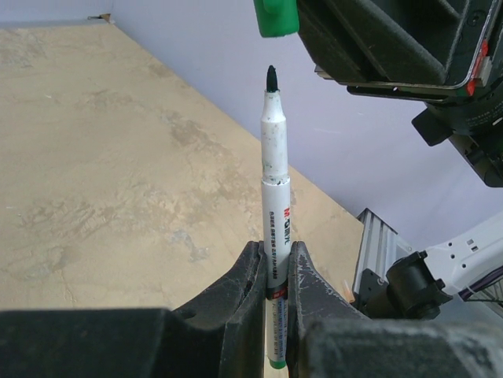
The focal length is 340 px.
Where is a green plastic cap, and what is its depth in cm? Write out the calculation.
Location: (277, 20)
Endpoints: (257, 18), (298, 18)
Size in pixels = 298 - 257 = 41 px
Actual size: about 1.1 cm
Distance = focal length * actual size / size in pixels = 340 * 1.1 / 41 = 9.1 cm
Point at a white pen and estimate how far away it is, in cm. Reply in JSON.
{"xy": [275, 180], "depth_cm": 10.9}
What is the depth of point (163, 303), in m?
0.385
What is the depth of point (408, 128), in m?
0.694
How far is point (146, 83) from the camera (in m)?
0.644
